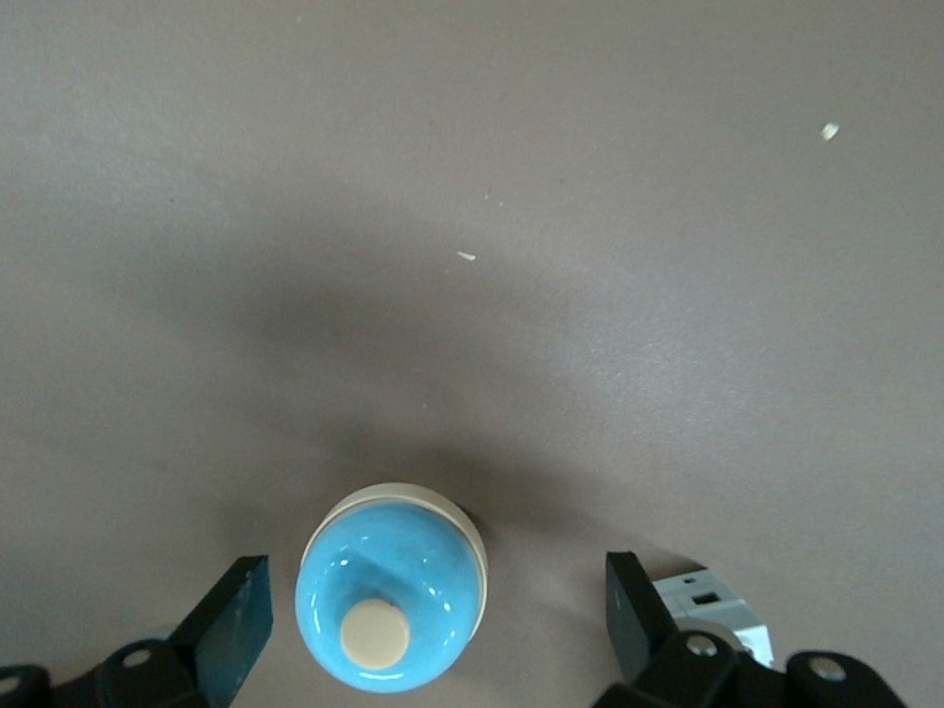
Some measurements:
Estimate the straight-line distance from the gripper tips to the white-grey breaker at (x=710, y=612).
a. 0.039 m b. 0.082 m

b. 0.082 m

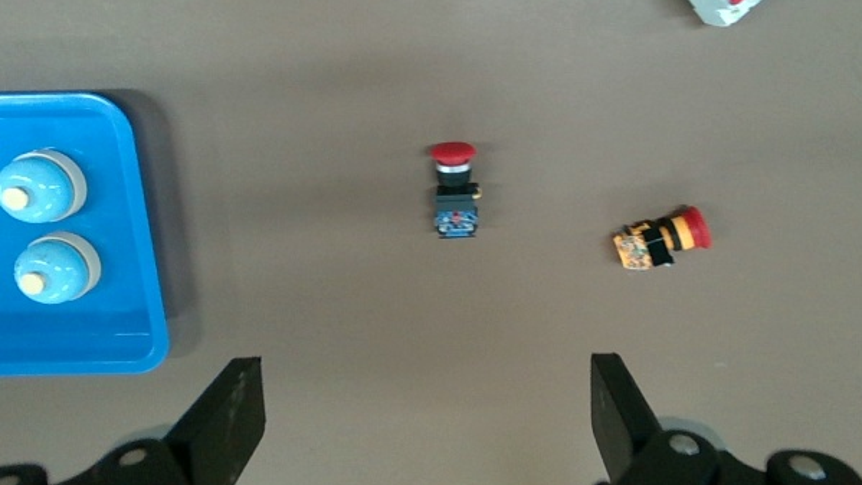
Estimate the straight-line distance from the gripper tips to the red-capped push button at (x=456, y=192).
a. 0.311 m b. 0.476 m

a. 0.311 m

